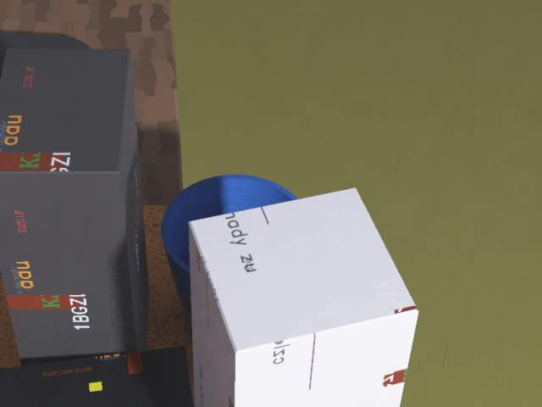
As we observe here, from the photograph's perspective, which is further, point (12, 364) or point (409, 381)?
point (409, 381)

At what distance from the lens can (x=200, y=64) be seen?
6.297ft

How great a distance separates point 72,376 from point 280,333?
0.584ft

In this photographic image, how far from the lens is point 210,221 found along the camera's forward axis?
434 millimetres

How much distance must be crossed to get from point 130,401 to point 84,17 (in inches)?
15.37

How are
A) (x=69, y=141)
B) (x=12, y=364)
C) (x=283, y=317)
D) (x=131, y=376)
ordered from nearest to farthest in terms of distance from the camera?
(x=283, y=317)
(x=69, y=141)
(x=131, y=376)
(x=12, y=364)

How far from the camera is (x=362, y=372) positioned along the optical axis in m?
0.424

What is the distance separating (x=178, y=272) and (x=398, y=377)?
169 mm

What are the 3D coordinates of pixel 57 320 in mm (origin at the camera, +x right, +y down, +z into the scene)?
(-103, 56, 534)

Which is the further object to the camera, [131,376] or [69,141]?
[131,376]

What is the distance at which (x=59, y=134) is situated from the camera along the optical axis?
1.571 ft

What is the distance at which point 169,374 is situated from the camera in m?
0.542

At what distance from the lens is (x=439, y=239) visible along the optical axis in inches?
64.99

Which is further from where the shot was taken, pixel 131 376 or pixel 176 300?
pixel 176 300

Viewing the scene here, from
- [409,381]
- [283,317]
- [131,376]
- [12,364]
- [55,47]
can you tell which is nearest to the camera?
[283,317]

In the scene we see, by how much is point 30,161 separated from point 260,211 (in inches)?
4.04

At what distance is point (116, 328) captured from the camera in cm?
53.9

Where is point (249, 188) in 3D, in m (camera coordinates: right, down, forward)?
(-0.012, -0.008, 0.609)

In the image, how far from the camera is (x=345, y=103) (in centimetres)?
185.8

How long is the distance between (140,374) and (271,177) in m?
1.197

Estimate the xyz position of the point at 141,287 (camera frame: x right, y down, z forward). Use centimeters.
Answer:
(-6.8, 4.4, 58.9)

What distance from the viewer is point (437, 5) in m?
2.059

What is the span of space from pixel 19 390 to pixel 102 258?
8.4 centimetres
